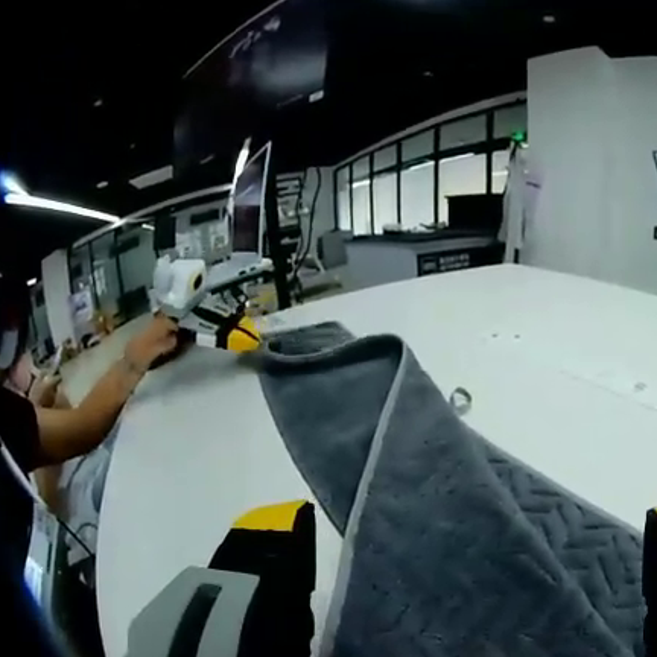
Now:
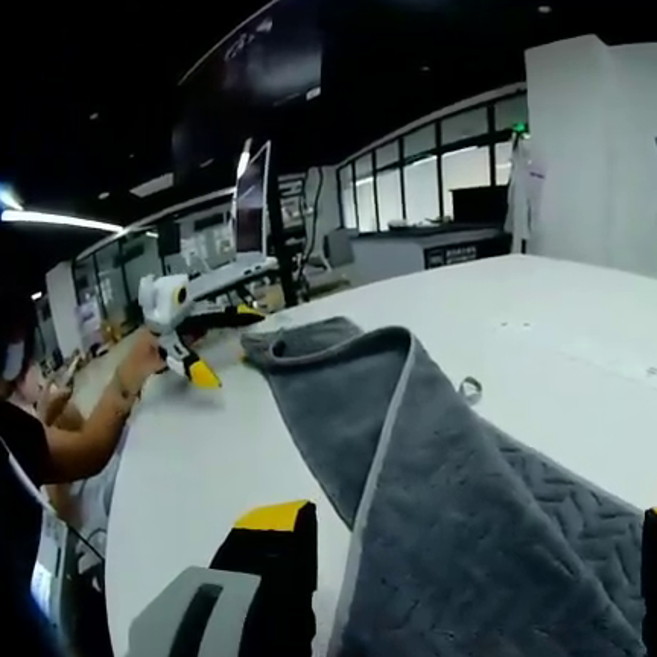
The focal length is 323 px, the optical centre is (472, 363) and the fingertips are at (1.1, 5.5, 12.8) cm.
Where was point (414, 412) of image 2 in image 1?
[405, 421]
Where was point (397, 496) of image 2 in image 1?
[388, 504]
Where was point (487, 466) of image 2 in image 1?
[475, 476]
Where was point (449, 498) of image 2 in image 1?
[438, 507]
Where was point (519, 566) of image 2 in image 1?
[505, 574]
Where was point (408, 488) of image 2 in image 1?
[398, 497]
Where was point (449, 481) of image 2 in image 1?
[438, 490]
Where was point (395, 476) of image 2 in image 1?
[386, 485]
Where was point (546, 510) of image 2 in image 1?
[532, 520]
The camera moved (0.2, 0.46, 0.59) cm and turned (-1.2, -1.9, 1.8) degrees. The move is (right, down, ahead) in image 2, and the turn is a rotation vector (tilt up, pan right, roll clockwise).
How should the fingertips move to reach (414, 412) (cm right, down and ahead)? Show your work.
In image 1: (405, 421)
Lens distortion: small
Without the rotation = (405, 421) rotated by (1.2, 1.9, -1.8) degrees = (418, 416)
Disparity in x = 418 − 414 = 4 px, too small to triangulate
Depth ≈ 25.1 cm
Right of the camera = (x − centre x) × depth ÷ focal length = (414 − 472) × 25.1 ÷ 323 = -4.5 cm
Down from the camera = (y − centre y) × depth ÷ focal length = (412 − 363) × 25.1 ÷ 323 = 3.8 cm
From the fingertips = (right, down, depth) − fingertips = (-4.5, 3.8, 25.1) − (1.1, 5.5, 12.8) = (-5.6, -1.7, 12.3) cm
Between the fingers? no
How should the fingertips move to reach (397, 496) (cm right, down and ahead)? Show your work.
In image 1: (388, 504)
Lens distortion: too large to triangulate
Depth ≈ 18.7 cm
Right of the camera ≈ -4.7 cm
Down from the camera ≈ 8.4 cm
From the fingertips = (right, down, depth) − fingertips = (-4.7, 8.4, 18.7) − (1.1, 5.5, 12.8) = (-5.8, 2.9, 5.9) cm
Between the fingers? no
